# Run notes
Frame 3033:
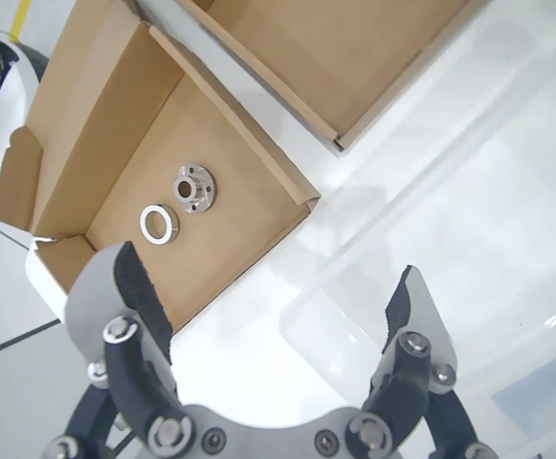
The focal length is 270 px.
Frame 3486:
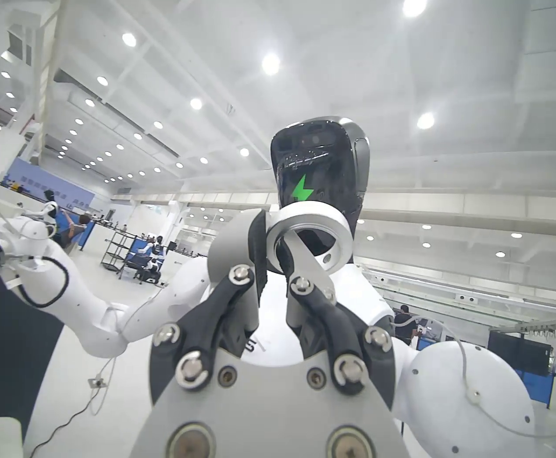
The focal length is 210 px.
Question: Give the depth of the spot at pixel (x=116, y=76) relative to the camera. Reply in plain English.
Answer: Maybe 4721 millimeters.

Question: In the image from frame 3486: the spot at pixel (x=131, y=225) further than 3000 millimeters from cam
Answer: Yes

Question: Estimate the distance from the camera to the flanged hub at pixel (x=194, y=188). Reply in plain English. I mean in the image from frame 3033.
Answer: Maybe 293 millimeters.

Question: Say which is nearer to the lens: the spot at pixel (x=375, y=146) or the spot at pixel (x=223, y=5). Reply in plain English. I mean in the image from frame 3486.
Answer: Pretty sure it's the spot at pixel (x=223, y=5).

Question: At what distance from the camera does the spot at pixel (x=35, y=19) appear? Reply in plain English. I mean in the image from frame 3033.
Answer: Somewhere near 1279 millimeters.

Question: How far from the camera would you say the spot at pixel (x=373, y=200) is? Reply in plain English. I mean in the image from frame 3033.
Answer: Close to 261 millimeters.

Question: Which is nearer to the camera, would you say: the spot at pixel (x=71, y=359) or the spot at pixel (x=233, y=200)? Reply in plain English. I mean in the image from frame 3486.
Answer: I'd say the spot at pixel (x=71, y=359).

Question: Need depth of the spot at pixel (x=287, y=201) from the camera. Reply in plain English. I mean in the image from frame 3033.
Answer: It's 285 millimeters away.

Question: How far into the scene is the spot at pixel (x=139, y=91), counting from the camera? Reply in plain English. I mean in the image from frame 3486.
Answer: I'd estimate 5065 millimeters.

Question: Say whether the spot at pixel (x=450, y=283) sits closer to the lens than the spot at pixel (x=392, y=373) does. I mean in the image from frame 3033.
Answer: No

